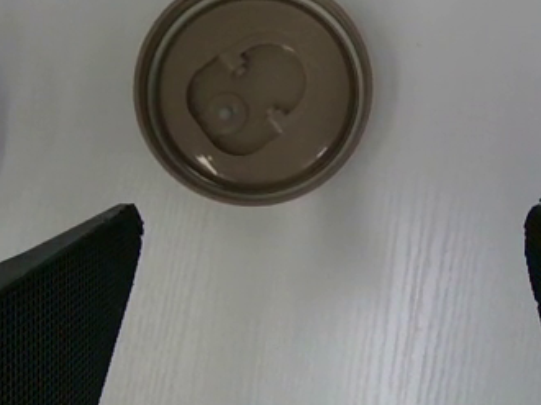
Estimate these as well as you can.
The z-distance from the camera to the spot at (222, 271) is 33 cm.
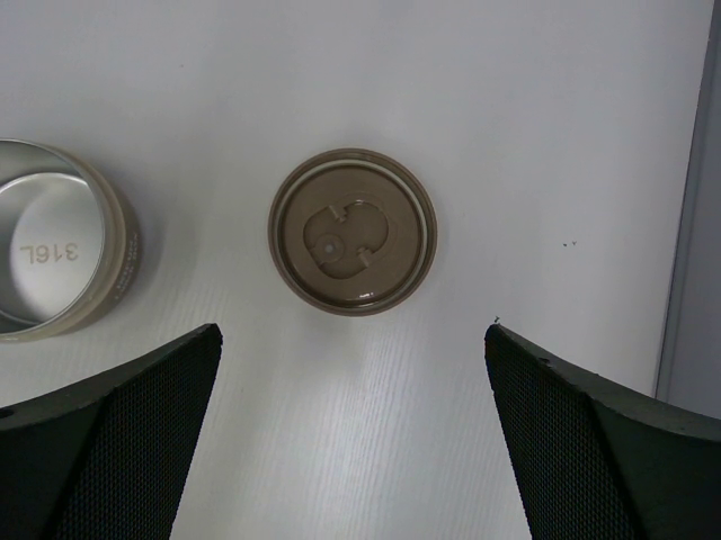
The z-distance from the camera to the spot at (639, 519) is 7 cm.
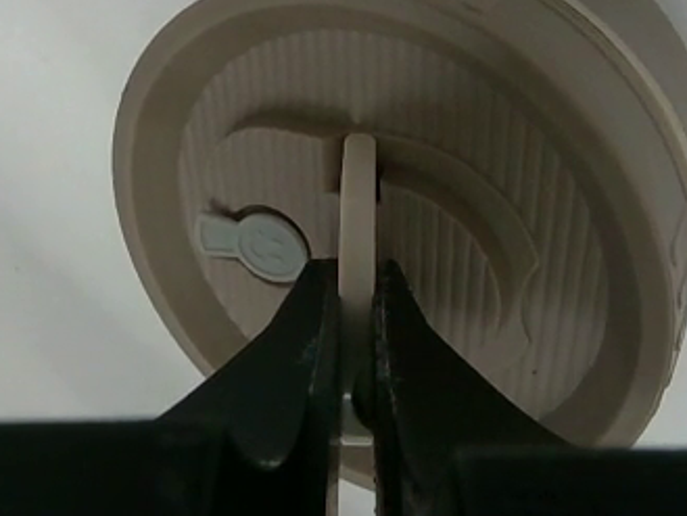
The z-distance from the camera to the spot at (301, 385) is 9 cm.
